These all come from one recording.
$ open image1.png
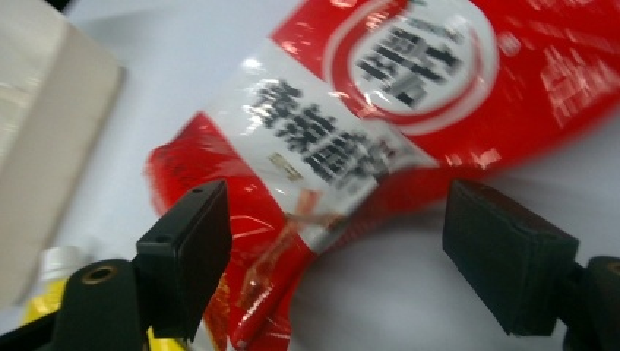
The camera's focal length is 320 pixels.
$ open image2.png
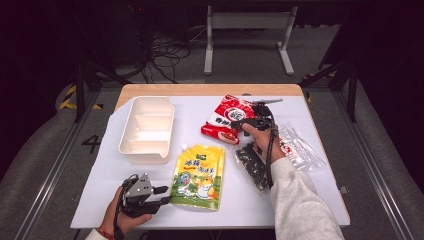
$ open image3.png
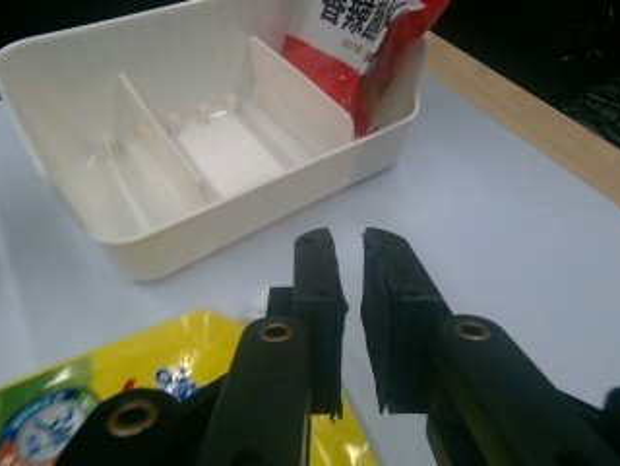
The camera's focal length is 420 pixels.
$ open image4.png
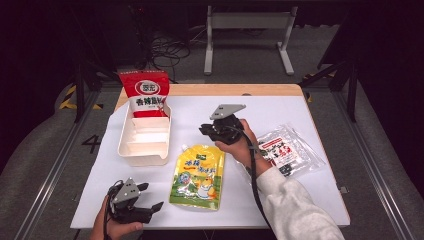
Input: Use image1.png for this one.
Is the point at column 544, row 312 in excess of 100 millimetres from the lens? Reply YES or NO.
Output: NO.
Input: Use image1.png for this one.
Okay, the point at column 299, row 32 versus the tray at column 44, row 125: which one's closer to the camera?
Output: The point at column 299, row 32.
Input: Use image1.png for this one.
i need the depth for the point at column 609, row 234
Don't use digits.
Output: Ninety-eight millimetres.
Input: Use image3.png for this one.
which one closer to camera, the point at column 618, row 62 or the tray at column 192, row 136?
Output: The tray at column 192, row 136.
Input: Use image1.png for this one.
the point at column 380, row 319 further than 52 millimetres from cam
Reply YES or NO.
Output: YES.
